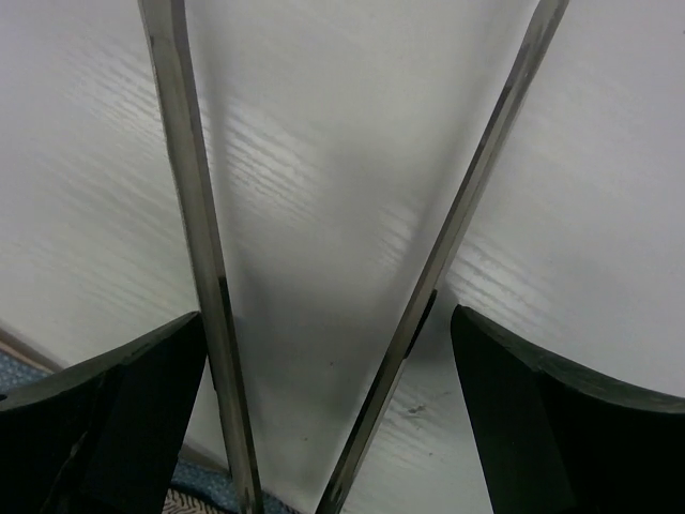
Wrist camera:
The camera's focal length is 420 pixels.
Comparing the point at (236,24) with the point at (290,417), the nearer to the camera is the point at (236,24).
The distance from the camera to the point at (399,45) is 13 centimetres.
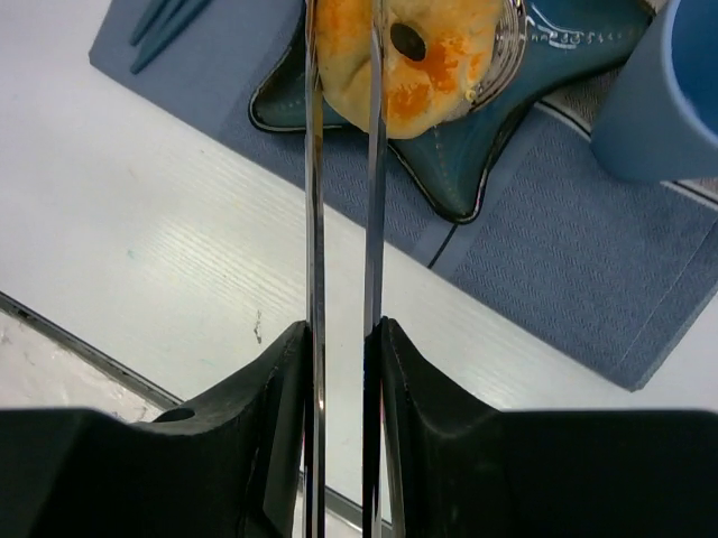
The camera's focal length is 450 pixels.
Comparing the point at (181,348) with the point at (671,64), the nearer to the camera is the point at (671,64).
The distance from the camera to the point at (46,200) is 31 centimetres.
